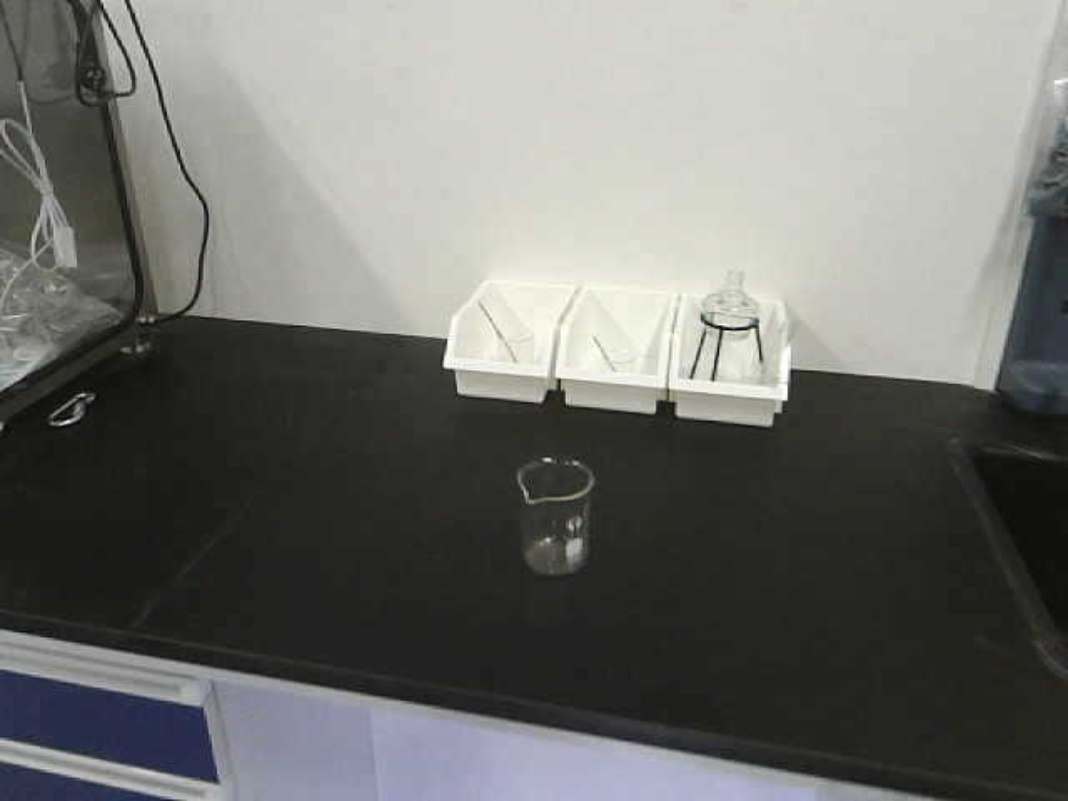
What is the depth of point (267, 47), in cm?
129.1
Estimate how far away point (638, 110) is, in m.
1.19
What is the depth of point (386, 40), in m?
1.24
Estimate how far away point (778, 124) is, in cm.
116.4
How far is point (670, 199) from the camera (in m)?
1.23
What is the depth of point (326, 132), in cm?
132.0
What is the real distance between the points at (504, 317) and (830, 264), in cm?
50.9
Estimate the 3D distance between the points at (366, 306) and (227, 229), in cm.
28.1
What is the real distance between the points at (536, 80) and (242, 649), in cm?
87.3
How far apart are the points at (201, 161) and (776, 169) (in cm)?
94.2
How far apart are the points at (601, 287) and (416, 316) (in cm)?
32.6
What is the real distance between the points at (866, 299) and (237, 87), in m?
1.04
